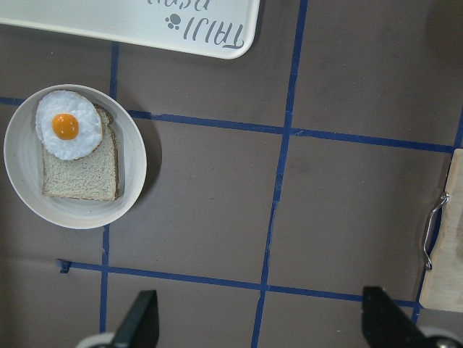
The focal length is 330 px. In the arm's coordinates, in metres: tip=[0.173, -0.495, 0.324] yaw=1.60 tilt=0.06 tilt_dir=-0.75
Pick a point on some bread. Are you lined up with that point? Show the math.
Bread: at (89, 177)
Going straight down, the gripper lands at: (250, 184)
Offset right in the image: about -0.228 m
Offset up in the image: about 0.016 m
Image right, in the arm's axes = (cos(yaw), sin(yaw)) = (cos(1.60), sin(1.60)) = (-0.029, 1.000)
Image up, in the arm's axes = (-sin(yaw), cos(yaw)) = (-1.000, -0.029)
Move = offset right * image right + offset up * image up = -0.228 * (-0.029, 1.000) + 0.016 * (-1.000, -0.029) = (-0.009, -0.228) m
Target = tip + move = (0.173, -0.495) + (-0.009, -0.228) = (0.164, -0.723) m
Distance to move = sqrt((-0.009)^2 + (-0.228)^2) = 0.228 m
Lined up (within 0.02 m)? 0.228 >= 0.02, so no
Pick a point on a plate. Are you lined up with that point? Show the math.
Plate: at (71, 213)
Going straight down, the gripper lands at: (250, 184)
Offset right in the image: about -0.265 m
Offset up in the image: about -0.039 m
Image right, in the arm's axes = (cos(yaw), sin(yaw)) = (cos(1.60), sin(1.60)) = (-0.029, 1.000)
Image up, in the arm's axes = (-sin(yaw), cos(yaw)) = (-1.000, -0.029)
Move = offset right * image right + offset up * image up = -0.265 * (-0.029, 1.000) + (-0.039) * (-1.000, -0.029) = (0.047, -0.264) m
Target = tip + move = (0.173, -0.495) + (0.047, -0.264) = (0.220, -0.759) m
Distance to move = sqrt(0.047^2 + (-0.264)^2) = 0.268 m
Lined up (within 0.02 m)? 0.268 >= 0.02, so no
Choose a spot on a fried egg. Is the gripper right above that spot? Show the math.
Fried egg: at (68, 122)
Going straight down, the gripper lands at: (250, 184)
Offset right in the image: about -0.241 m
Offset up in the image: about 0.092 m
Image right, in the arm's axes = (cos(yaw), sin(yaw)) = (cos(1.60), sin(1.60)) = (-0.029, 1.000)
Image up, in the arm's axes = (-sin(yaw), cos(yaw)) = (-1.000, -0.029)
Move = offset right * image right + offset up * image up = -0.241 * (-0.029, 1.000) + 0.092 * (-1.000, -0.029) = (-0.085, -0.244) m
Target = tip + move = (0.173, -0.495) + (-0.085, -0.244) = (0.088, -0.739) m
Distance to move = sqrt((-0.085)^2 + (-0.244)^2) = 0.258 m
Lined up (within 0.02 m)? 0.258 >= 0.02, so no
